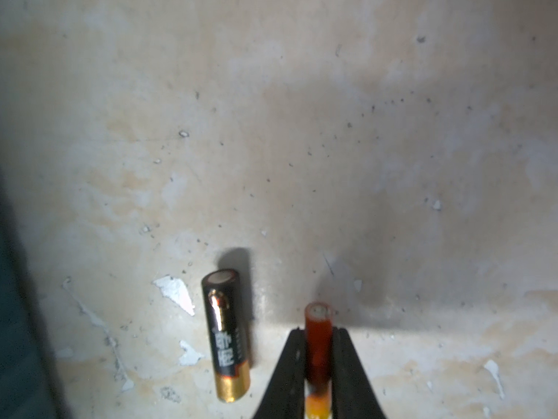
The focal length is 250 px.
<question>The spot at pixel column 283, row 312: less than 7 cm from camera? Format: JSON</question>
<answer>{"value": false}</answer>
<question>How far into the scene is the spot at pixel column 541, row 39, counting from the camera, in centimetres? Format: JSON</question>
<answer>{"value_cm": 7.3}</answer>
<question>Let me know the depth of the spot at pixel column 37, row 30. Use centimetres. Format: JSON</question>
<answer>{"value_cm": 9.7}</answer>
